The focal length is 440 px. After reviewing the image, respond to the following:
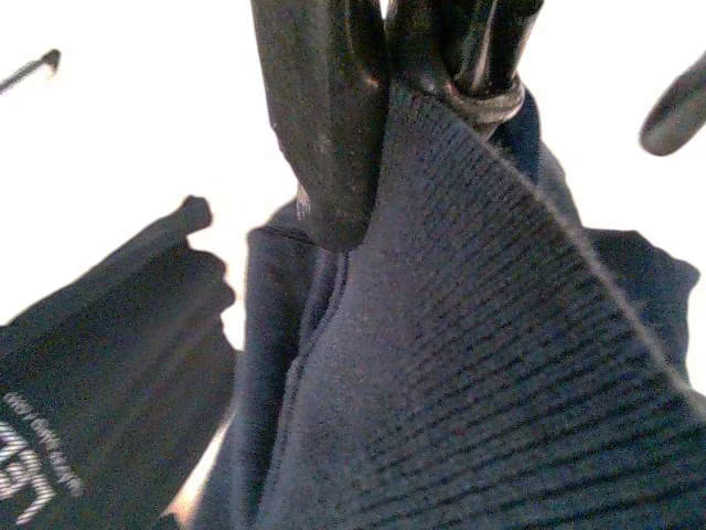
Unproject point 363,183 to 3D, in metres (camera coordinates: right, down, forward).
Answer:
(0.001, -0.013, 0.067)

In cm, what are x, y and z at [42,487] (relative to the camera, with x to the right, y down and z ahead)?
(-29.3, 20.6, 40.9)

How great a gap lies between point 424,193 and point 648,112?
0.68 m

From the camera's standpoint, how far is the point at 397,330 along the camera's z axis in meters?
0.07

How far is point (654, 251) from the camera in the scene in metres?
0.19

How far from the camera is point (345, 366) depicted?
77 millimetres

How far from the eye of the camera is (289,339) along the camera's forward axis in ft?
0.37

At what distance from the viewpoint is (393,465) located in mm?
61

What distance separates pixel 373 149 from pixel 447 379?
0.03 meters

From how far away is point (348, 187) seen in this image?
2.65 inches

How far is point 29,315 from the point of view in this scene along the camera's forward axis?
1.339 ft

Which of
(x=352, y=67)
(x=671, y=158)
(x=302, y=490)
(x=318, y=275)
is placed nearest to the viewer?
(x=352, y=67)

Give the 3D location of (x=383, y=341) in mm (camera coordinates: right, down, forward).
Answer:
(4, 11, 67)

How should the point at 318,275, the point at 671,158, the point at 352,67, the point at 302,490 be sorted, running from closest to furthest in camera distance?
the point at 352,67 → the point at 302,490 → the point at 318,275 → the point at 671,158

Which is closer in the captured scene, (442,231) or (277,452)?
(442,231)

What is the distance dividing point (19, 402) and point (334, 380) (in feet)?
1.49

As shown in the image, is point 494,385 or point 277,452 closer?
point 494,385

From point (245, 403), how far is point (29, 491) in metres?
0.44

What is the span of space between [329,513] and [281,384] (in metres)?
0.04

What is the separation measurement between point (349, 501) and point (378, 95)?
58 millimetres

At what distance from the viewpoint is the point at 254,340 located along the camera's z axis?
0.371ft

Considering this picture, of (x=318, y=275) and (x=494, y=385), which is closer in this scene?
(x=494, y=385)

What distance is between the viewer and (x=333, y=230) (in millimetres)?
76
